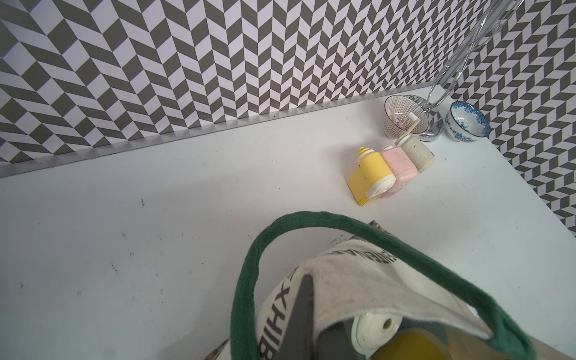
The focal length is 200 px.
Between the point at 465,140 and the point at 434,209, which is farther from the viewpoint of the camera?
the point at 465,140

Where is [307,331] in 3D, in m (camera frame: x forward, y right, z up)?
(0.062, 0.003, -0.043)

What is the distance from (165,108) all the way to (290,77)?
254 millimetres

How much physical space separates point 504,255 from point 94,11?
2.578 feet

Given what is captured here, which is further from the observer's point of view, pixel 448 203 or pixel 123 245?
pixel 448 203

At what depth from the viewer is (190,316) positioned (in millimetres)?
270

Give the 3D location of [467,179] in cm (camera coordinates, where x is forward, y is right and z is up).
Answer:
(49.8, 42.7, 0.9)

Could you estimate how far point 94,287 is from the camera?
0.26 metres

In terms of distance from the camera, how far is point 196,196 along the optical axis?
1.196 feet

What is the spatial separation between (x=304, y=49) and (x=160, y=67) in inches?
10.30

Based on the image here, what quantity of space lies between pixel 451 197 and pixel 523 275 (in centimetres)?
19.0

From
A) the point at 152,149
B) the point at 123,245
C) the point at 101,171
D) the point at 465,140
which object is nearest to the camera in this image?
the point at 123,245

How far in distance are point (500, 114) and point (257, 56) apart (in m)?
0.73

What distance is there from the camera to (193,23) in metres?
0.30

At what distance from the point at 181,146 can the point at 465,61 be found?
2.648 ft

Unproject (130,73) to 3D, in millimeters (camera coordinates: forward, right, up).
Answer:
(308, -255, 158)

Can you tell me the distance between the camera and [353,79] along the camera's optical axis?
52.9 cm

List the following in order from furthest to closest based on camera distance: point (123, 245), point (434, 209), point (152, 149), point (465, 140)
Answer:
1. point (465, 140)
2. point (434, 209)
3. point (152, 149)
4. point (123, 245)

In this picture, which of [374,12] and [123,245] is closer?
[123,245]

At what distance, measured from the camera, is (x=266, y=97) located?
1.474 ft

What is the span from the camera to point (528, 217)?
49.0 cm

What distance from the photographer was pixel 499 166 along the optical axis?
563 millimetres

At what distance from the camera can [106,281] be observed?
26.4 cm
